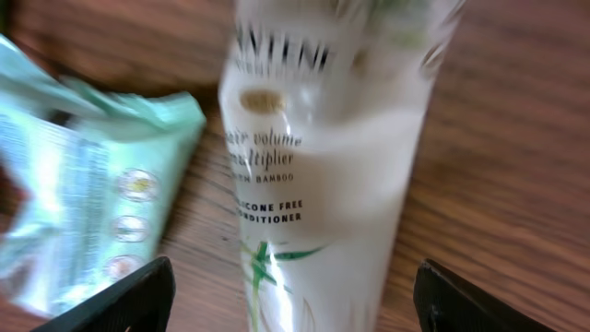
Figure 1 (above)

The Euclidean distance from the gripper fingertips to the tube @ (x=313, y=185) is 3.3 cm.
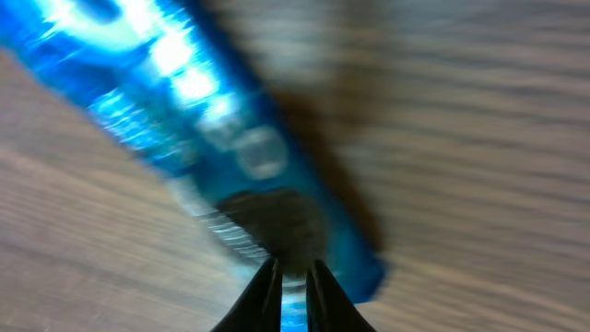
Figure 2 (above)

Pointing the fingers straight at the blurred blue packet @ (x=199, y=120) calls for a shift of 3.5 cm left and 4.0 cm up.
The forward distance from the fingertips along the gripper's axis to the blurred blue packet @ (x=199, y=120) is 3.6 cm.
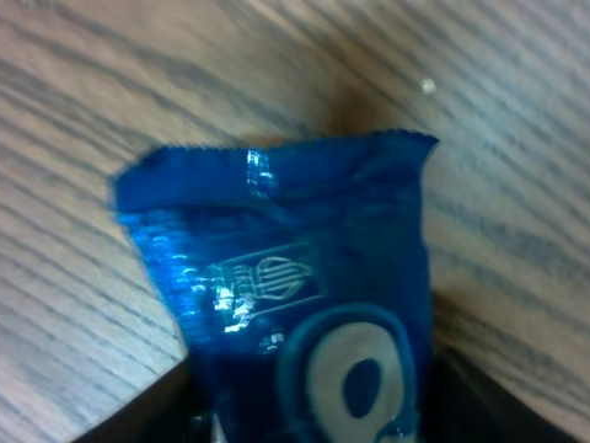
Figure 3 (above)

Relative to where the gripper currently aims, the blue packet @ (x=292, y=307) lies 0.6 cm left and 2.7 cm up.
